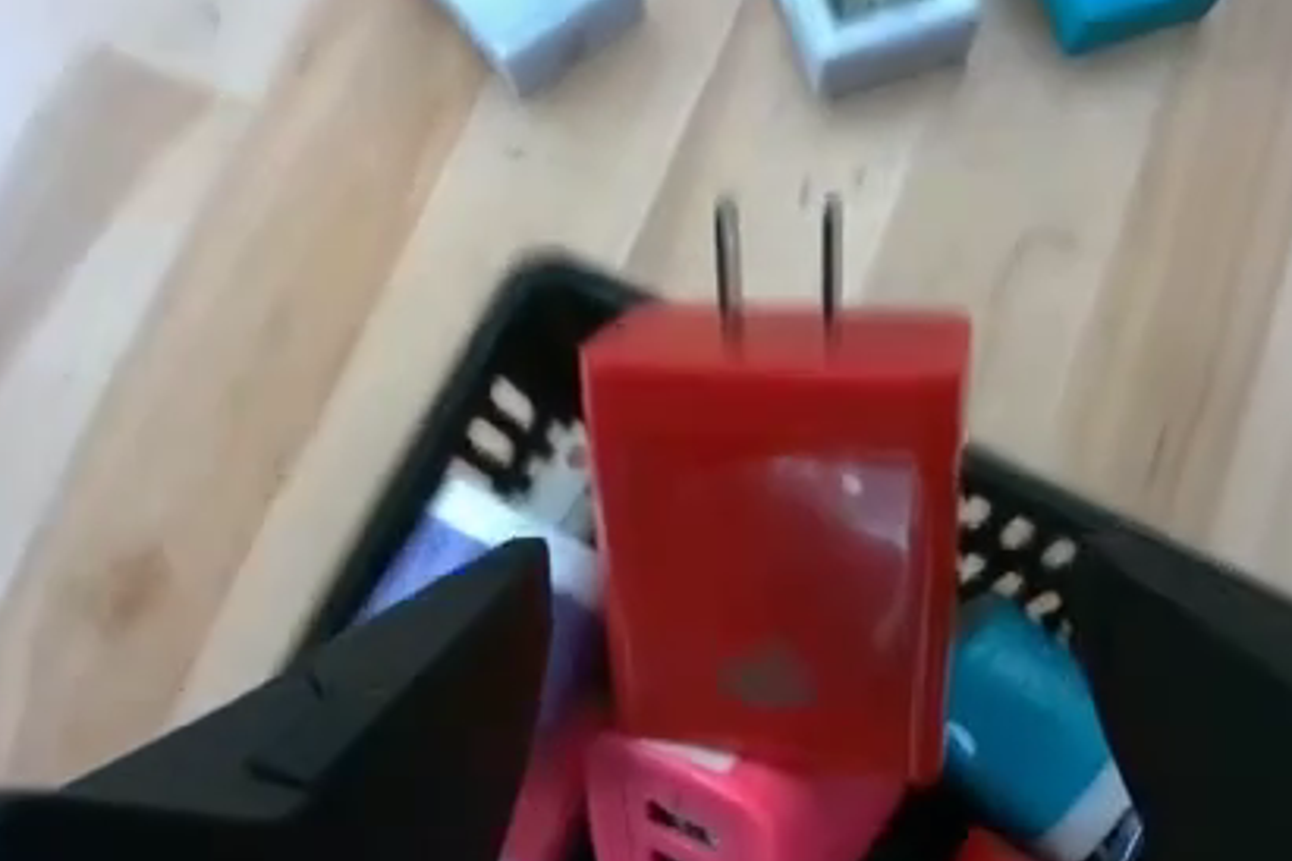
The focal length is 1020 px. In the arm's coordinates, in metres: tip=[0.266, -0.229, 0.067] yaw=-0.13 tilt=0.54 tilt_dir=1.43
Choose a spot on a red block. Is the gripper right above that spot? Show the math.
Red block: at (756, 674)
Where the gripper would land: (778, 583)
Error right in the picture ≈ -0.007 m
Error up in the picture ≈ -0.011 m
Picture right, in the arm's axes = (cos(yaw), sin(yaw)) = (cos(-0.13), sin(-0.13)) = (0.992, -0.130)
Picture up, in the arm's axes = (-sin(yaw), cos(yaw)) = (0.130, 0.992)
Move = error right · picture right + error up · picture up = -0.007 · (0.992, -0.130) + (-0.011) · (0.130, 0.992) = (-0.008, -0.010) m
Target = tip + move = (0.266, -0.229) + (-0.008, -0.010) = (0.258, -0.239) m
Length of the move = √((-0.008)² + (-0.010)²) = 0.013 m
Lined up (within 0.02 m)? 0.013 < 0.02, so yes
